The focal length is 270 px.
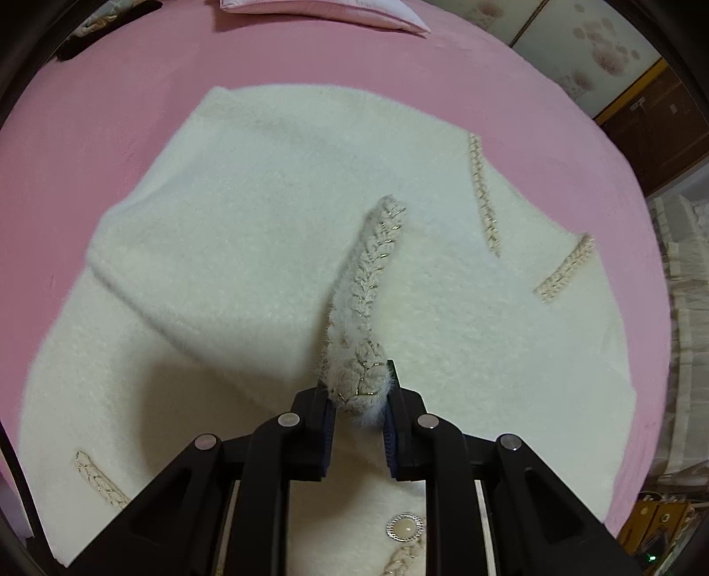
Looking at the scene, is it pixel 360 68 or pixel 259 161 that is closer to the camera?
pixel 259 161

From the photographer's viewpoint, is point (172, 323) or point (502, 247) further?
point (502, 247)

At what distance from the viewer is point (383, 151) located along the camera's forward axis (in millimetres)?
199

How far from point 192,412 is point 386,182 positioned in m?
0.20

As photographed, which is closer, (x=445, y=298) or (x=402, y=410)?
(x=402, y=410)

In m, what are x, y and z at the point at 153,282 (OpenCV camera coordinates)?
(-0.120, -0.012, 0.134)

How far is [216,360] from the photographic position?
0.13 meters

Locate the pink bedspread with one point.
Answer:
(89, 115)

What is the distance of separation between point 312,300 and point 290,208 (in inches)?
2.50

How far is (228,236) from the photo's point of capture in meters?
0.15

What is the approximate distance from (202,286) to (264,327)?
4.5 cm

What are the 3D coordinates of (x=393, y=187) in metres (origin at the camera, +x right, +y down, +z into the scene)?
(0.030, -0.083, 0.184)

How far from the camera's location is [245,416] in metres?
0.13

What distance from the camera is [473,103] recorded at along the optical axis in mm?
297

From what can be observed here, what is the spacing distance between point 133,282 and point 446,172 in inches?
9.96

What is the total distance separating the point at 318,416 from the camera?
3.09 inches

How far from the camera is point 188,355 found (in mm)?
134

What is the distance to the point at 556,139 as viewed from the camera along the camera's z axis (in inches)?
13.85
